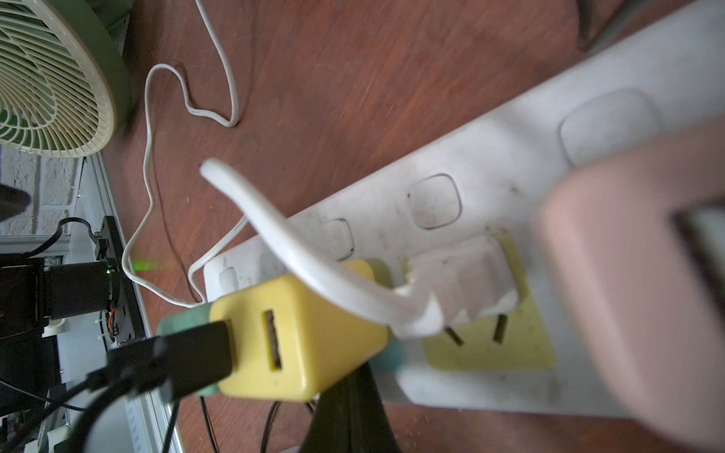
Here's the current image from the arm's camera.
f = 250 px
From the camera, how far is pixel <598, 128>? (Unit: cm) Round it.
approximately 6 centimeters
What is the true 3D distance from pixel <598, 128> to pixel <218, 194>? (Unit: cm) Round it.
approximately 23 centimeters
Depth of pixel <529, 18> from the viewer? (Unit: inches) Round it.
approximately 3 inches
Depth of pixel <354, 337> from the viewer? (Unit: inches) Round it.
approximately 3 inches
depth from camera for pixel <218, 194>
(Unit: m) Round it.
approximately 0.21 meters
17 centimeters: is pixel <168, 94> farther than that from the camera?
yes
